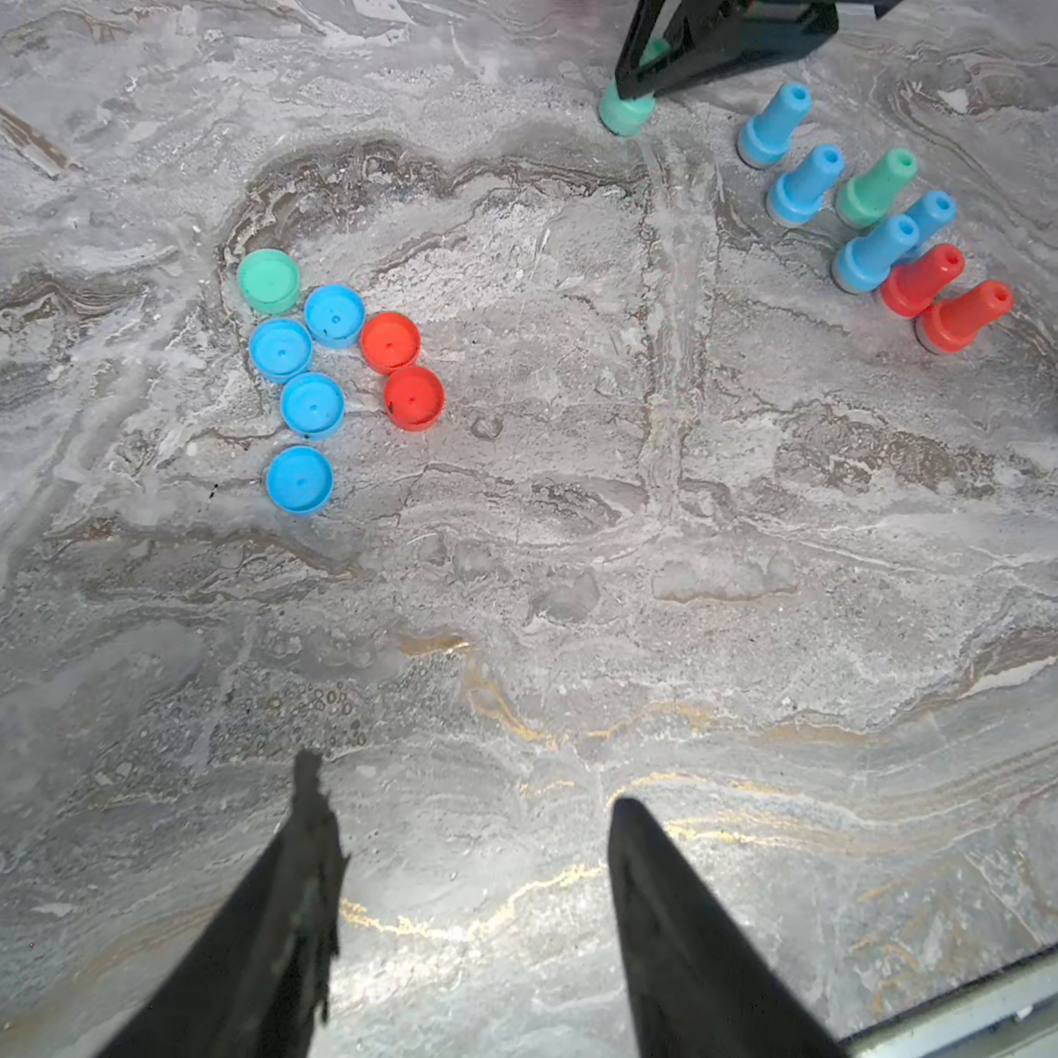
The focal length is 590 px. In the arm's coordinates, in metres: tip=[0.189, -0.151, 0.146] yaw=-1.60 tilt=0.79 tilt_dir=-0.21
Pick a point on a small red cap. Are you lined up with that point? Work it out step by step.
Small red cap: at (412, 387)
Where the gripper would land if lowered straight down: (412, 755)
Offset right in the image ≈ -0.004 m
Offset up in the image ≈ 0.140 m
Image right, in the arm's axes = (cos(yaw), sin(yaw)) = (cos(-1.60), sin(-1.60)) = (-0.029, -1.000)
Image up, in the arm's axes = (-sin(yaw), cos(yaw)) = (1.000, -0.029)
Move = offset right × image right + offset up × image up = -0.004 × (-0.029, -1.000) + 0.140 × (1.000, -0.029) = (0.140, 0.000) m
New position = tip + move = (0.189, -0.151) + (0.140, 0.000) = (0.329, -0.151) m
Length of the move = √(0.140² + 0.000²) = 0.140 m
Lined up (within 0.02 m)? 0.140 ≥ 0.02, so no
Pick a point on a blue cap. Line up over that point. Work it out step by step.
Blue cap: at (301, 472)
Where the gripper would land if lowered straight down: (412, 755)
Offset right in the image ≈ -0.048 m
Offset up in the image ≈ 0.103 m
Image right, in the arm's axes = (cos(yaw), sin(yaw)) = (cos(-1.60), sin(-1.60)) = (-0.029, -1.000)
Image up, in the arm's axes = (-sin(yaw), cos(yaw)) = (1.000, -0.029)
Move = offset right × image right + offset up × image up = -0.048 × (-0.029, -1.000) + 0.103 × (1.000, -0.029) = (0.104, 0.045) m
New position = tip + move = (0.189, -0.151) + (0.104, 0.045) = (0.293, -0.106) m
Length of the move = √(0.104² + 0.045²) = 0.113 m
Lined up already (within 0.02 m)? 0.113 ≥ 0.02, so no
